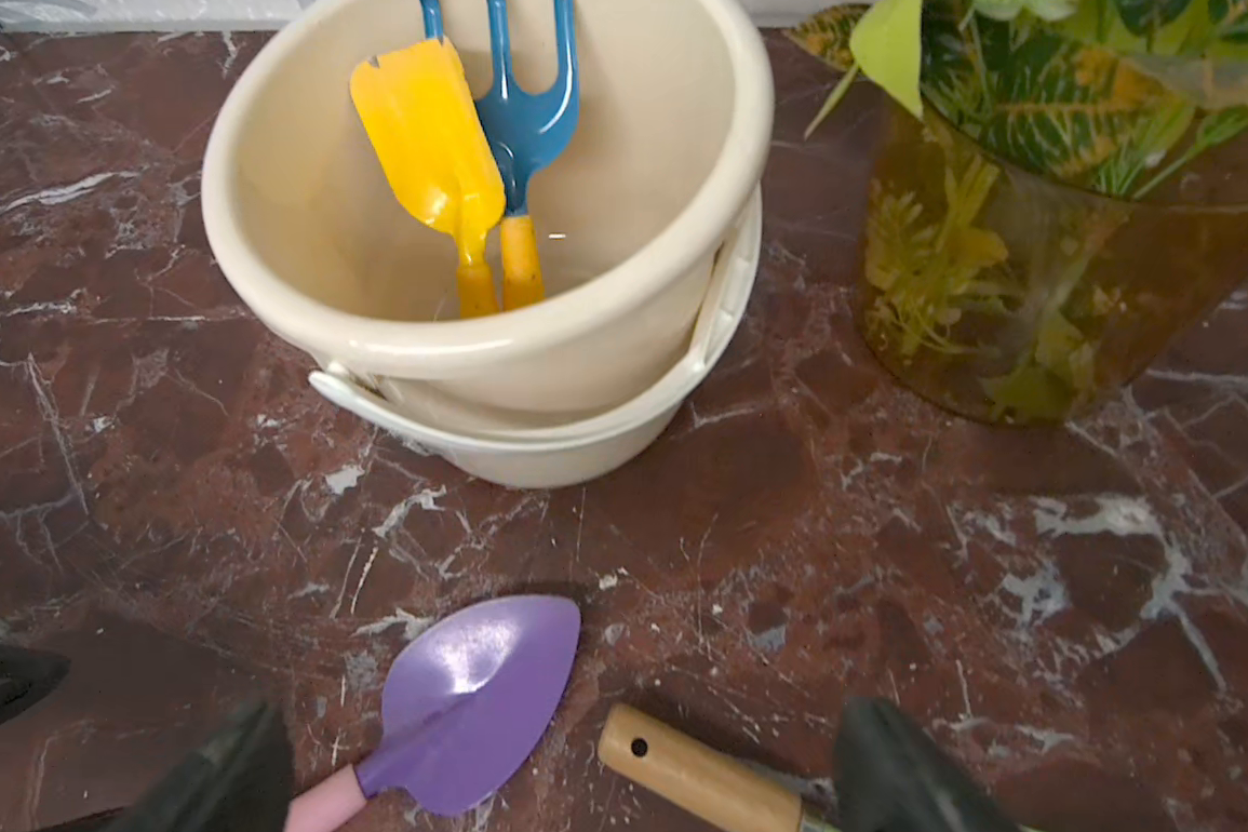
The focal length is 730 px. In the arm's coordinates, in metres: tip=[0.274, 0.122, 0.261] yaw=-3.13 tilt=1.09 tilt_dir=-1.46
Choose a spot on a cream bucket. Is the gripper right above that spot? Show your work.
Cream bucket: pixel (642, 200)
Where the gripper would land: (673, 823)
Offset right in the image ≈ 0.007 m (as if seen from straight overhead; perspective puts the point's pixel left of the landing spot)
Offset up in the image ≈ 0.271 m
Image right, in the arm's axes = (cos(yaw), sin(yaw)) = (cos(-3.13), sin(-3.13)) = (-1.000, -0.012)
Image up, in the arm's axes = (-sin(yaw), cos(yaw)) = (0.012, -1.000)
Move = offset right × image right + offset up × image up = 0.007 × (-1.000, -0.012) + 0.271 × (0.012, -1.000) = (-0.004, -0.271) m
New position = tip + move = (0.274, 0.122) + (-0.004, -0.271) = (0.270, -0.149) m
Distance to move = √((-0.004)² + (-0.271)²) = 0.271 m
Lined up (within 0.02 m)? 0.271 ≥ 0.02, so no
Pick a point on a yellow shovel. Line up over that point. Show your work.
Yellow shovel: pixel (412, 96)
Where the gripper would land: (673, 823)
Offset right in the image ≈ -0.090 m
Offset up in the image ≈ 0.255 m
Image right, in the arm's axes = (cos(yaw), sin(yaw)) = (cos(-3.13), sin(-3.13)) = (-1.000, -0.012)
Image up, in the arm's axes = (-sin(yaw), cos(yaw)) = (0.012, -1.000)
Move = offset right × image right + offset up × image up = -0.090 × (-1.000, -0.012) + 0.255 × (0.012, -1.000) = (0.093, -0.254) m
New position = tip + move = (0.274, 0.122) + (0.093, -0.254) = (0.367, -0.132) m
Distance to move = √(0.093² + (-0.254)²) = 0.270 m
Lined up before the move (within 0.02 m)? 0.270 ≥ 0.02, so no
